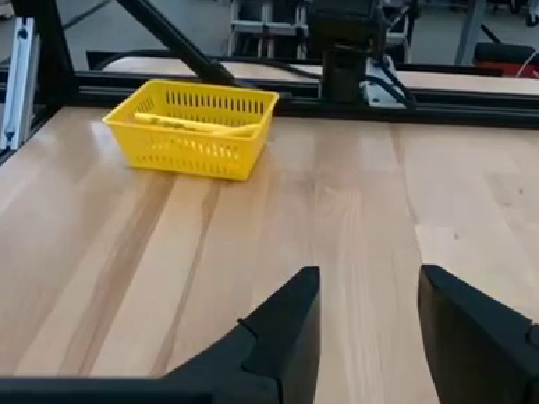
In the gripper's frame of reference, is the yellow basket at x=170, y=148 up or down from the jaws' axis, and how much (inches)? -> 1.8 inches down.
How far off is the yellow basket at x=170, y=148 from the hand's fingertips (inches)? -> 15.0 inches.
